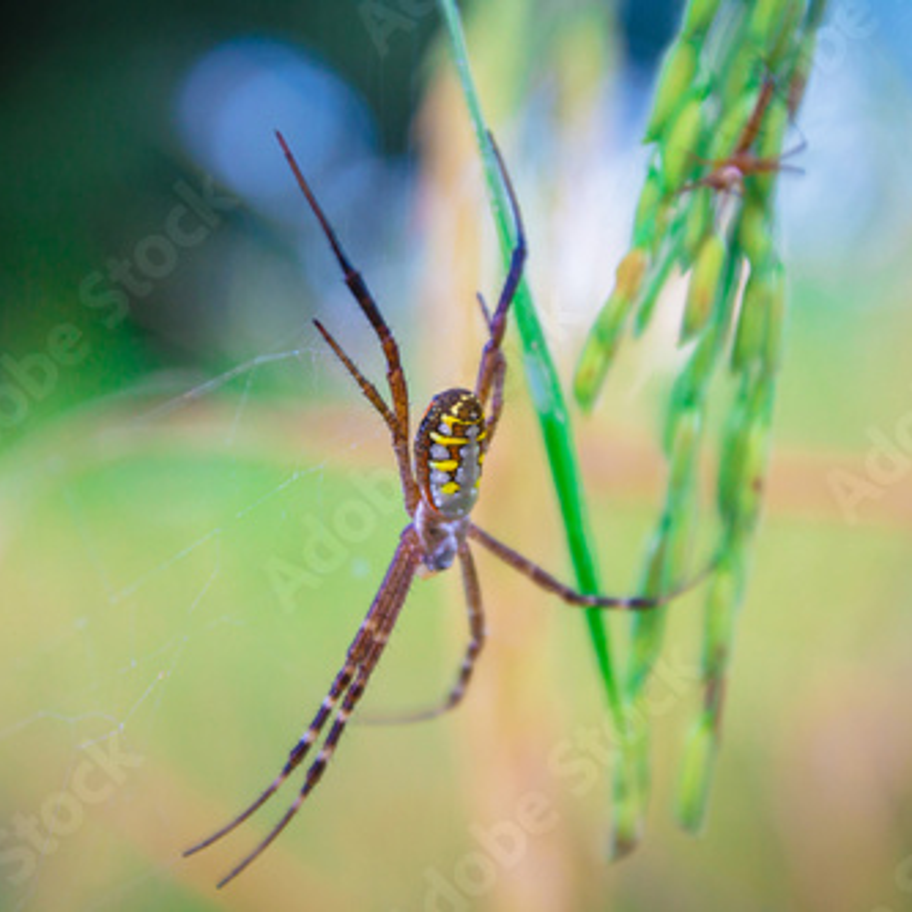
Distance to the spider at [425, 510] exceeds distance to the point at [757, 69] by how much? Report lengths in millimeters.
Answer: 37 millimetres
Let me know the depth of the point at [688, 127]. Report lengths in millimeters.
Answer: 62 millimetres
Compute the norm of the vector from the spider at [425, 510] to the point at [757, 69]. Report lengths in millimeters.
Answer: 47 millimetres
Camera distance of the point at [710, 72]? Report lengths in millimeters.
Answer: 63 millimetres
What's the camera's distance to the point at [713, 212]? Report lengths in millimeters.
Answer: 65 millimetres
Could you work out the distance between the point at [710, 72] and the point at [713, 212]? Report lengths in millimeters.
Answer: 7 millimetres
